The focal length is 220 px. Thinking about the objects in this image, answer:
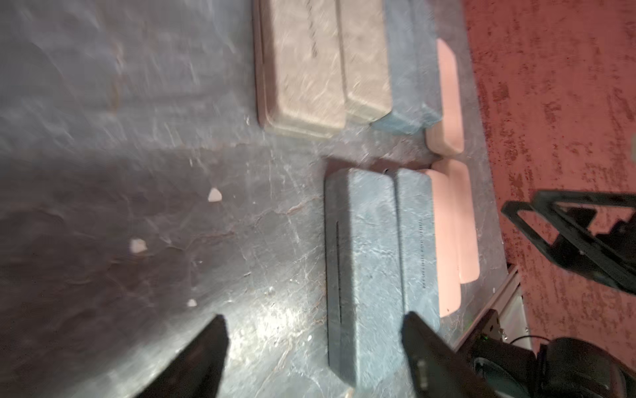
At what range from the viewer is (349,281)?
0.580 ft

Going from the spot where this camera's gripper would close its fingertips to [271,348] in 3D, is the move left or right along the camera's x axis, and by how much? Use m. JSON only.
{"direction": "left", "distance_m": 0.032}

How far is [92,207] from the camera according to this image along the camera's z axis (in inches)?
4.49

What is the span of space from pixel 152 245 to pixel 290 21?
0.17m

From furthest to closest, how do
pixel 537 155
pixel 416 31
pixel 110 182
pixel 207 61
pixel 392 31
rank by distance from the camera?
1. pixel 537 155
2. pixel 416 31
3. pixel 392 31
4. pixel 207 61
5. pixel 110 182

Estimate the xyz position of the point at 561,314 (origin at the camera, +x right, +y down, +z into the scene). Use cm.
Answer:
(55.1, 24.4, 49.7)

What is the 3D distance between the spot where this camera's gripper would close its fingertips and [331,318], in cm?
10.7

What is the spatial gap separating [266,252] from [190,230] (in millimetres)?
54

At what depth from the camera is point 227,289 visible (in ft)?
0.49

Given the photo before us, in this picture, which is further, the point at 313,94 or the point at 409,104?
the point at 409,104

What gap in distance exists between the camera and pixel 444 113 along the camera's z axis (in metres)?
0.32

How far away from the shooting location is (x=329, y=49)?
183 millimetres

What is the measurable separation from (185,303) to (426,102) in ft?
1.03

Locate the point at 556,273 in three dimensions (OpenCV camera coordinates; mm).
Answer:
(540, 159, 497)

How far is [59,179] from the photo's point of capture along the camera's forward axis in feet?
0.35

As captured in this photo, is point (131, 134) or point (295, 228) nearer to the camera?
point (131, 134)

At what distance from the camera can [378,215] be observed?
0.659 ft

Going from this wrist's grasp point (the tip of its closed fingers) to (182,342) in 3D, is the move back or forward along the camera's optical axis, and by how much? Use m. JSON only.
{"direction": "forward", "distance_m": 0.035}

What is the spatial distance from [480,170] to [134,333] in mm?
587

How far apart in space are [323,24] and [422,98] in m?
0.16

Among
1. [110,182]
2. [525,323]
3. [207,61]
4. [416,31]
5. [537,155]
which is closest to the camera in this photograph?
[110,182]

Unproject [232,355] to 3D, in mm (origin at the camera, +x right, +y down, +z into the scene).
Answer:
(-54, 96, 146)

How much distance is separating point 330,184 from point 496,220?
500 mm

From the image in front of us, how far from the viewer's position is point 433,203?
0.26 metres

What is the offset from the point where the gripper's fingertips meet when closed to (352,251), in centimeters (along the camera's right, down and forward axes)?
(3.0, -1.0, 8.3)

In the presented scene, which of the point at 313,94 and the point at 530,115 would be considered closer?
the point at 313,94

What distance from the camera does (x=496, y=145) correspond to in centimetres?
55.6
